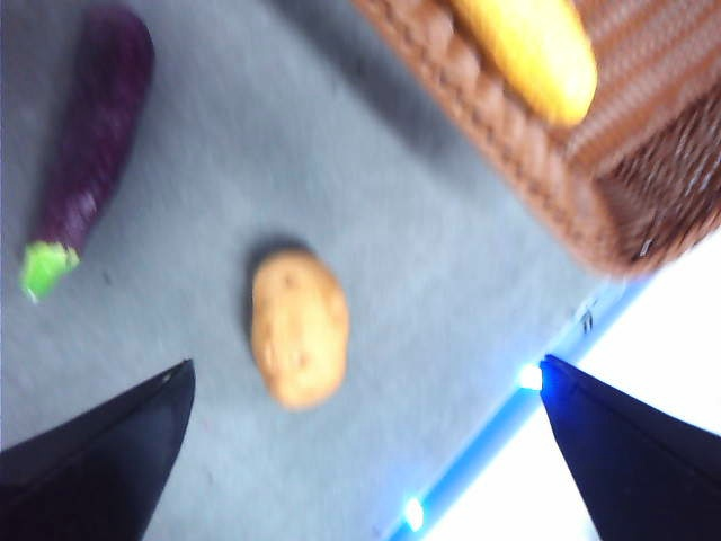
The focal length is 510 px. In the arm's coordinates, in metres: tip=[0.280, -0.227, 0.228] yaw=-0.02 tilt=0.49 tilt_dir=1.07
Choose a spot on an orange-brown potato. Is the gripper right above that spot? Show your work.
Orange-brown potato: at (299, 326)
Going straight down, the gripper lands at: (300, 340)
Gap right in the image ≈ 0.000 m
Gap up in the image ≈ 0.008 m
Image right, in the arm's axes = (cos(yaw), sin(yaw)) = (cos(-0.02), sin(-0.02)) = (1.000, -0.020)
Image up, in the arm's axes = (-sin(yaw), cos(yaw)) = (0.020, 1.000)
Move = gap right * image right + gap up * image up = 0.000 * (1.000, -0.020) + 0.008 * (0.020, 1.000) = (0.000, 0.008) m
New position = tip + move = (0.280, -0.227) + (0.000, 0.008) = (0.280, -0.219) m
Length of the move = sqrt(0.000^2 + 0.008^2) = 0.008 m
Lined up (within 0.02 m)? 0.008 < 0.02, so yes
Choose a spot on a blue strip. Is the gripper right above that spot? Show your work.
Blue strip: at (495, 450)
Going straight down, the gripper lands at: (300, 340)
Gap right in the image ≈ 0.153 m
Gap up in the image ≈ -0.088 m
Image right, in the arm's axes = (cos(yaw), sin(yaw)) = (cos(-0.02), sin(-0.02)) = (1.000, -0.020)
Image up, in the arm's axes = (-sin(yaw), cos(yaw)) = (0.020, 1.000)
Move = gap right * image right + gap up * image up = 0.153 * (1.000, -0.020) + (-0.088) * (0.020, 1.000) = (0.151, -0.091) m
New position = tip + move = (0.280, -0.227) + (0.151, -0.091) = (0.431, -0.318) m
Length of the move = sqrt(0.151^2 + (-0.091)^2) = 0.176 m
Lined up (within 0.02 m)? 0.176 >= 0.02, so no
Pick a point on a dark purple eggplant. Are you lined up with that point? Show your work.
Dark purple eggplant: at (88, 136)
Going straight down, the gripper lands at: (300, 340)
Gap right in the image ≈ -0.115 m
Gap up in the image ≈ 0.114 m
Image right, in the arm's axes = (cos(yaw), sin(yaw)) = (cos(-0.02), sin(-0.02)) = (1.000, -0.020)
Image up, in the arm's axes = (-sin(yaw), cos(yaw)) = (0.020, 1.000)
Move = gap right * image right + gap up * image up = -0.115 * (1.000, -0.020) + 0.114 * (0.020, 1.000) = (-0.113, 0.116) m
New position = tip + move = (0.280, -0.227) + (-0.113, 0.116) = (0.167, -0.111) m
Length of the move = sqrt((-0.113)^2 + 0.116^2) = 0.162 m
Lined up (within 0.02 m)? 0.162 >= 0.02, so no
